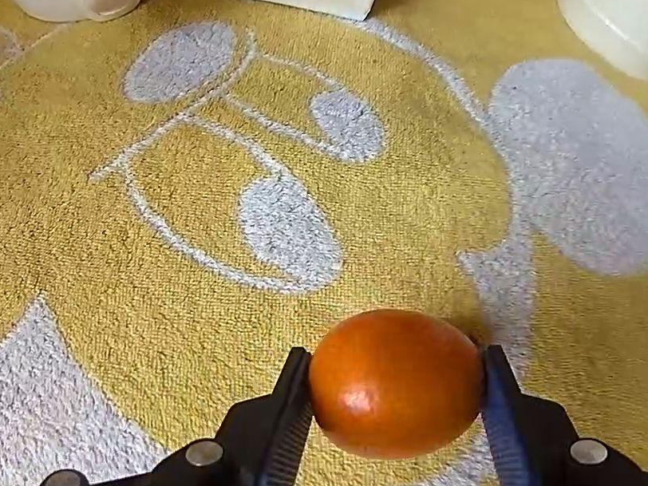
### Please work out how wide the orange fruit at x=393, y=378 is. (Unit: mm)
38 millimetres

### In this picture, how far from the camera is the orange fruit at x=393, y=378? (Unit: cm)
10.0 centimetres

